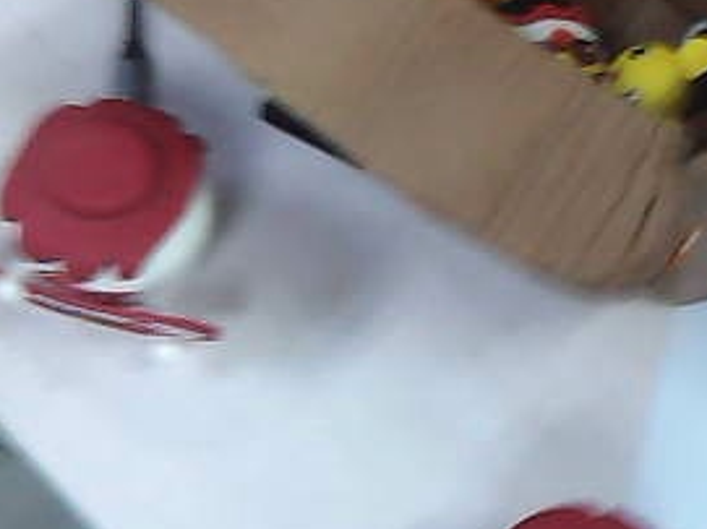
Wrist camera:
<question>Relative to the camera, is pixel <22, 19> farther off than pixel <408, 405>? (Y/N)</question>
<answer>Y</answer>
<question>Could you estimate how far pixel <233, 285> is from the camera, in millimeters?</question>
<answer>approximately 444 millimeters</answer>
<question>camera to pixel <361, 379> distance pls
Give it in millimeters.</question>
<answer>approximately 426 millimeters</answer>
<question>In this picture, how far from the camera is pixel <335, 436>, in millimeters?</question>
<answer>approximately 416 millimeters</answer>
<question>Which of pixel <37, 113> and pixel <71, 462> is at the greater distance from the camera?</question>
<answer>pixel <37, 113></answer>
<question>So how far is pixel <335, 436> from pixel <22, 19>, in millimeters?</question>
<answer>approximately 222 millimeters</answer>
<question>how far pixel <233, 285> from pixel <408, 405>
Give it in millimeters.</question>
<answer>approximately 80 millimeters</answer>
